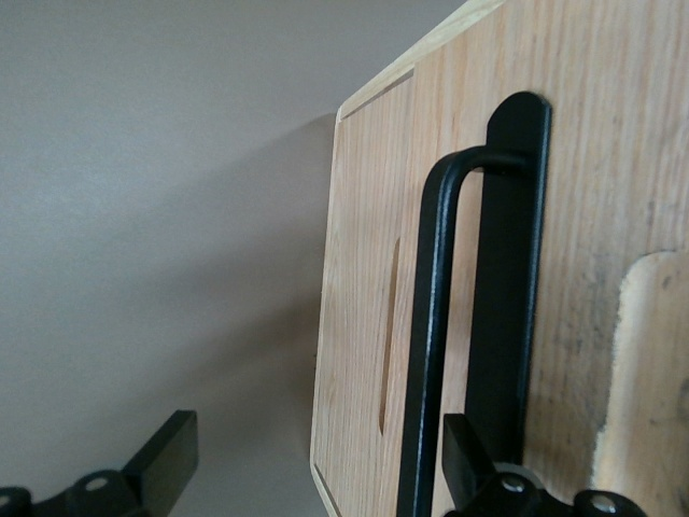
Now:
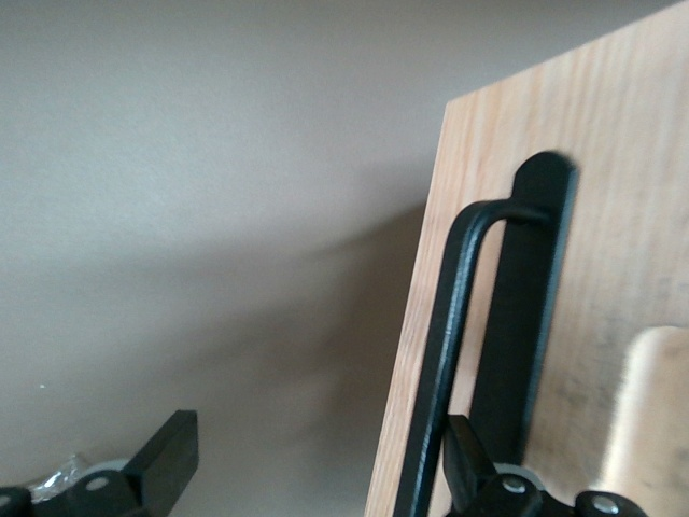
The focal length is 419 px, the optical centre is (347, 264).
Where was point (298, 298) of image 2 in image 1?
[100, 282]
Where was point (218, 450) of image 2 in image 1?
[16, 469]
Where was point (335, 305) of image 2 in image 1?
[150, 285]
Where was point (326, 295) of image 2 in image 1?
[137, 275]
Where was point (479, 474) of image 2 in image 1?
on the gripper
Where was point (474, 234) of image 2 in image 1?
moved
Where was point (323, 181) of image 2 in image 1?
[110, 141]
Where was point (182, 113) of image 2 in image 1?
out of view
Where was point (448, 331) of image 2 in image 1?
moved
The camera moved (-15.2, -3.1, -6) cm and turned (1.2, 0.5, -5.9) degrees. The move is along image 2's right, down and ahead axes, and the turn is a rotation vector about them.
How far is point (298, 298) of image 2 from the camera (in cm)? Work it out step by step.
Same point in image 1: (100, 282)
Lens distortion: small
Without the rotation = (100, 282) rotated by (-1.2, -0.5, 5.9) degrees = (94, 265)
Shift in x = 94 - 298 = -204 px
Pixels from centre = 94 - 347 = -253 px
Depth = (focal length * move right - pixels from centre * move ahead) / shift = (419 * (-15.2) - (-253) * (-6)) / (-204) = (-6368.8 - 1518) / (-204) = -7886.8 / (-204) = 38.7 cm
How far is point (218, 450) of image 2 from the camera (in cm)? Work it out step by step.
Same point in image 1: (16, 469)
Lens distortion: small
Without the rotation = (16, 469) rotated by (-1.2, -0.5, 5.9) degrees = (-13, 445)
Shift in x = -13 - 218 = -231 px
Pixels from centre = -13 - 347 = -360 px
Depth = (focal length * move right - pixels from centre * move ahead) / shift = (419 * (-15.2) - (-360) * (-6)) / (-231) = (-6368.8 - 2160) / (-231) = -8528.8 / (-231) = 36.9 cm
